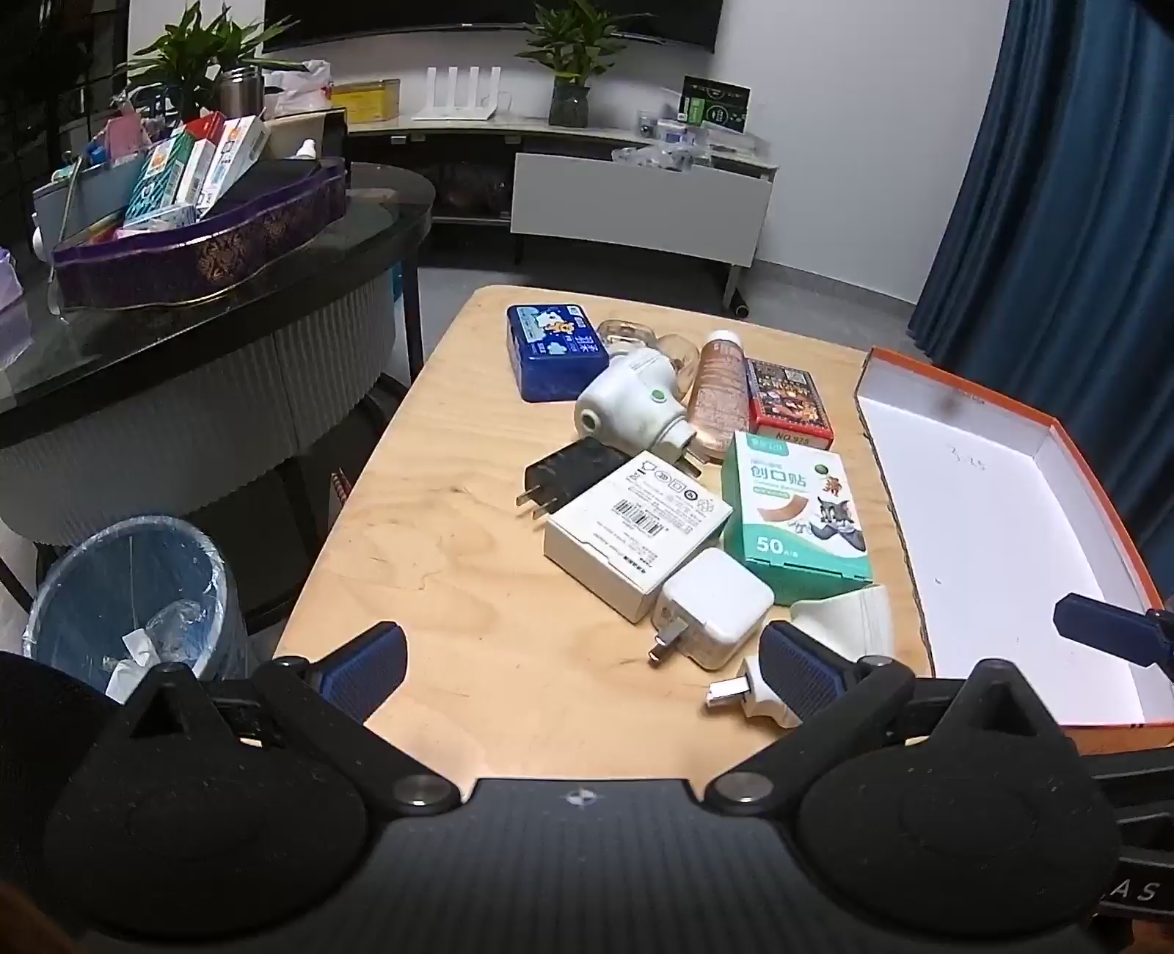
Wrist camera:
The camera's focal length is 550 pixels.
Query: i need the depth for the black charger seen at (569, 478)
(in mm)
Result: Around 275 mm.
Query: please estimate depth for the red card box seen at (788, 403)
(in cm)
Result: Around 36.0 cm.
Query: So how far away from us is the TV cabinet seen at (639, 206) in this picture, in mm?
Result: Around 1139 mm.
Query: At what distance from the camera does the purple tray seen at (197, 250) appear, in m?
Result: Around 0.285 m.
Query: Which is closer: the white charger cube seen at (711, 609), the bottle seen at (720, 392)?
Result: The white charger cube.
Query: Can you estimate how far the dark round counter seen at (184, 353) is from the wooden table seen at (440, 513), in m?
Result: Around 0.227 m.
